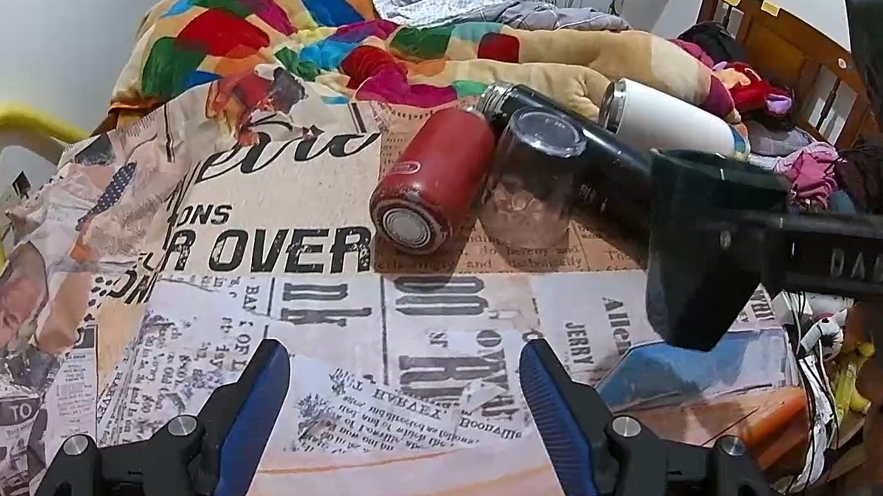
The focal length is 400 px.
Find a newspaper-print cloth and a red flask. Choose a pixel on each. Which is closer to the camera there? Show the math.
Newspaper-print cloth: at (406, 486), depth ~ 17.9 cm
Red flask: at (420, 202), depth ~ 23.4 cm
Depths: 17.9 < 23.4
Closer to the camera: newspaper-print cloth
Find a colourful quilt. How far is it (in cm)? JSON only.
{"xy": [232, 34], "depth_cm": 60.6}
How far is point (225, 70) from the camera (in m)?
0.550
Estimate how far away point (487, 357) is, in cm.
22.9
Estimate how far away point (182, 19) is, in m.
0.606
